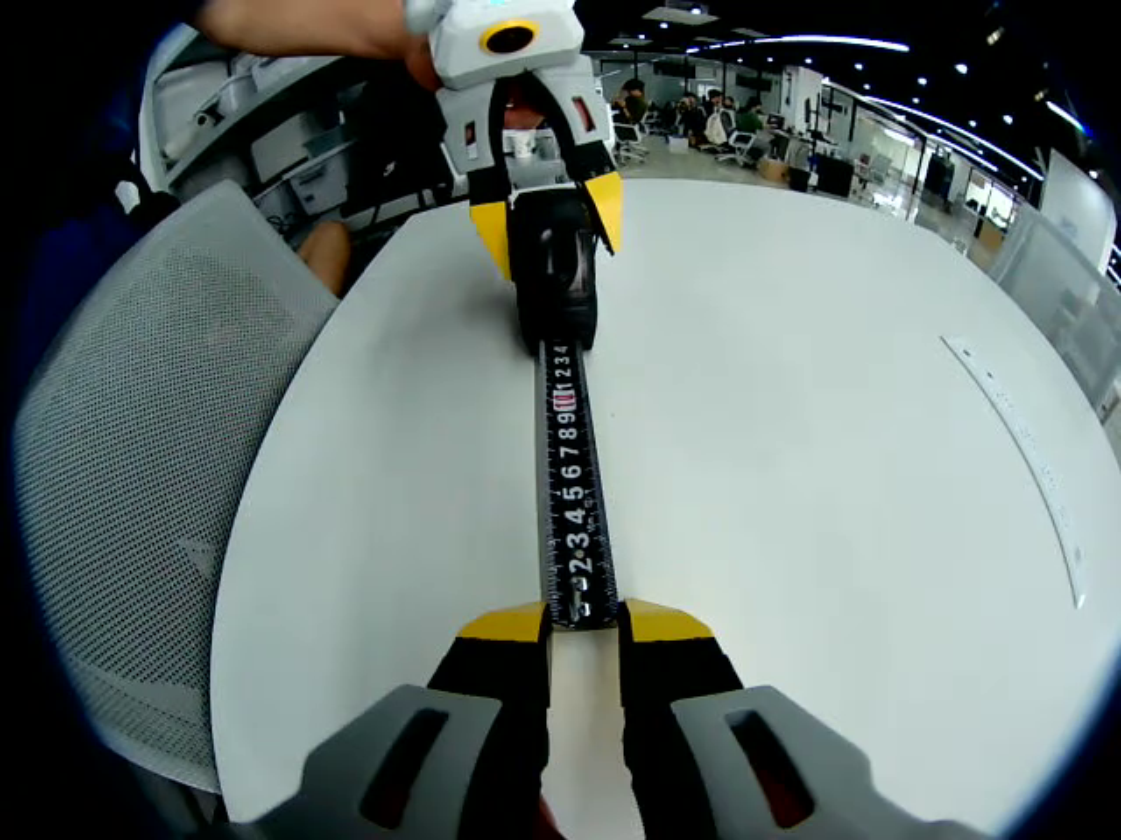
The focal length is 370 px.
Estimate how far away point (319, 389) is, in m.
0.222
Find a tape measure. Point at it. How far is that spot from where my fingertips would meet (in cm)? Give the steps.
Where the fingertips would meet: pixel (584, 600), depth ~ 12.5 cm
Tape measure: pixel (582, 594), depth ~ 11.3 cm
Ahead = object depth - fingertip depth = 11.3 - 12.5 = -1.2 cm
Right of the fingertips ~ -0.1 cm
Down from the fingertips ~ -0.8 cm
Total distance = sqrt(ahead**2 + right**2 + down**2) = sqrt((-1.2)**2 + (-0.1)**2 + (-0.8)**2) = 1.4 cm
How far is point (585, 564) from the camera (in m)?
0.120
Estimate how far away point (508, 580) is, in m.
0.136
